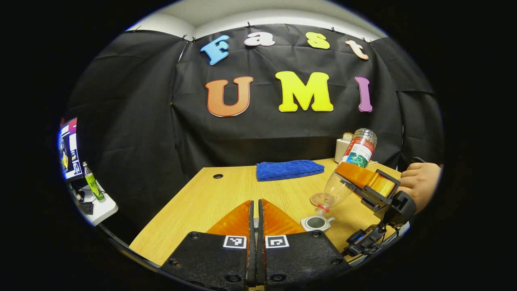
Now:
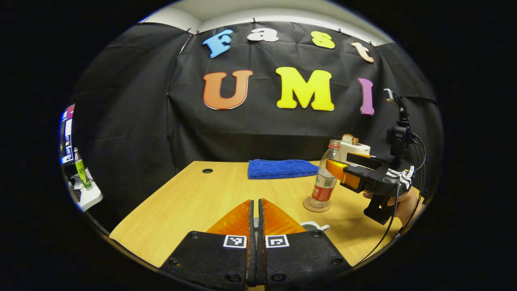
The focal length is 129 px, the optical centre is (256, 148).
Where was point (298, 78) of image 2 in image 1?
[297, 82]
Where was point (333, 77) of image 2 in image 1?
[331, 78]
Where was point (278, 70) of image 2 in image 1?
[277, 75]
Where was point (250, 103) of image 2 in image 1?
[253, 108]
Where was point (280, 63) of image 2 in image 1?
[279, 67]
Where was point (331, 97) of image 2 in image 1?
[330, 97]
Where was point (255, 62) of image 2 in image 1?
[255, 68]
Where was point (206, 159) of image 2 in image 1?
[215, 165]
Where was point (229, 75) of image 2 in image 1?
[230, 82]
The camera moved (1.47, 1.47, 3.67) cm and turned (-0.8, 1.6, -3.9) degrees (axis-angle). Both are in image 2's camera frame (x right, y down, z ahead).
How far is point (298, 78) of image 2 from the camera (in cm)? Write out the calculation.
In image 1: (297, 82)
Lens distortion: too large to triangulate
Depth ≈ 62.7 cm
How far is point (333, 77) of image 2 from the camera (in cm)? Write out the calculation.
In image 1: (331, 78)
Lens distortion: too large to triangulate
Depth ≈ 58.7 cm
